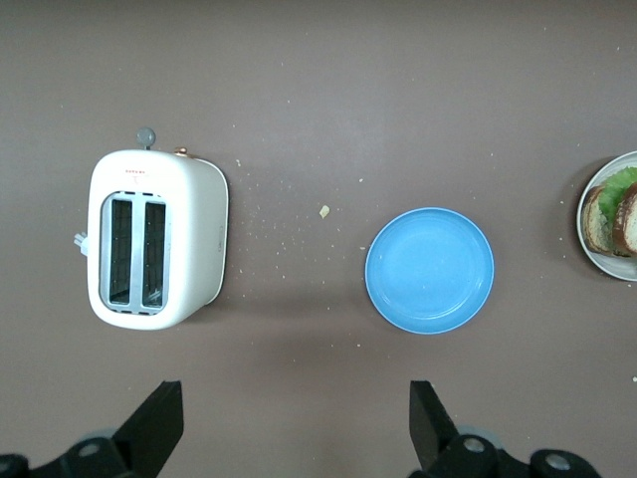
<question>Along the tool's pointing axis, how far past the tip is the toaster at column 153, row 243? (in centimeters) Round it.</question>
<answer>About 33 cm</answer>
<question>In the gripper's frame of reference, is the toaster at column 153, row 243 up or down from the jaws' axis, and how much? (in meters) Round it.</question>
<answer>Up: 0.03 m</answer>
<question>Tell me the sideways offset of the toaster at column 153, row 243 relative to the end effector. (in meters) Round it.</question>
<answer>Left: 0.21 m</answer>
